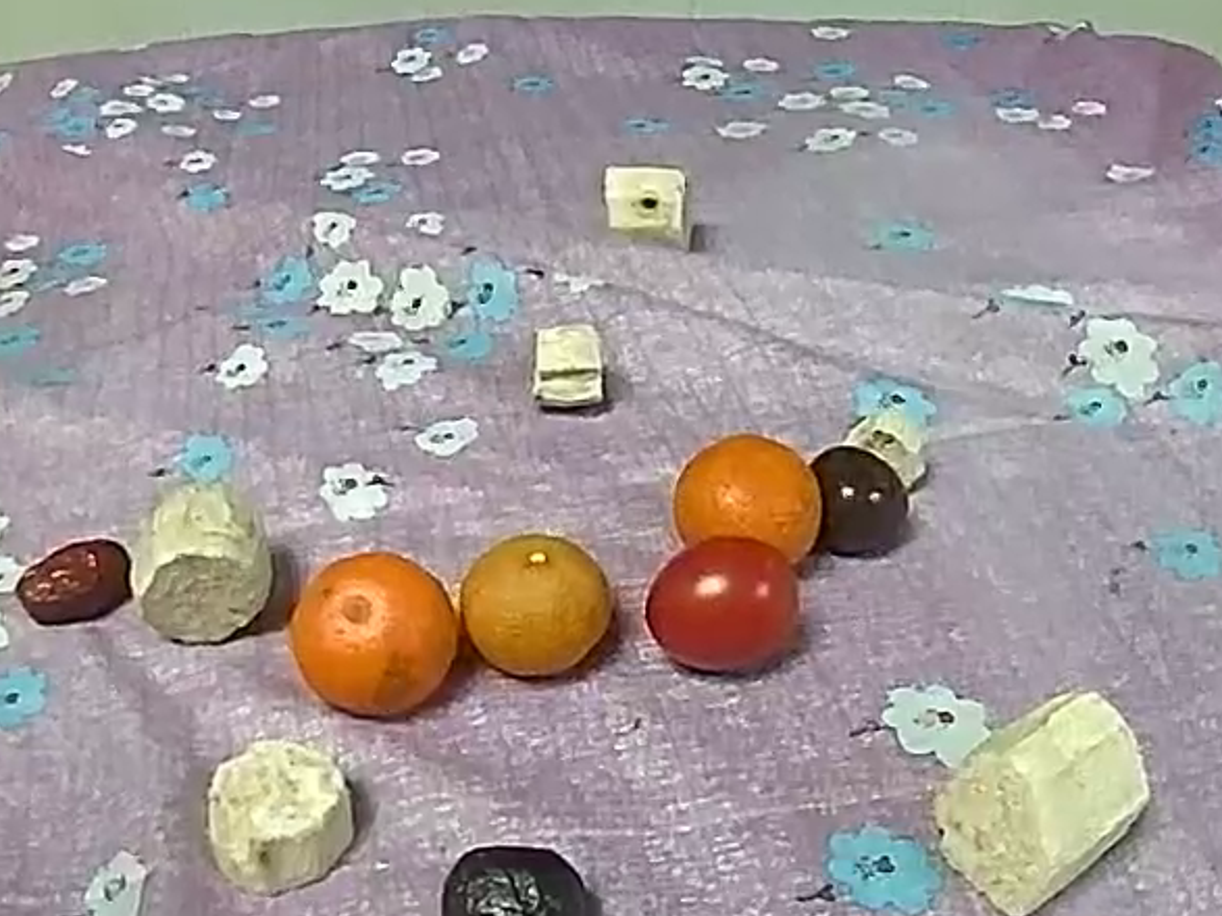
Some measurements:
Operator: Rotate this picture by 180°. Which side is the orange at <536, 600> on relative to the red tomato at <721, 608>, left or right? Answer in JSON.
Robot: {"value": "right"}
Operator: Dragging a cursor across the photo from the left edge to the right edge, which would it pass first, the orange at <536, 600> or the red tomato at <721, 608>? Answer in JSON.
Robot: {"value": "the orange"}
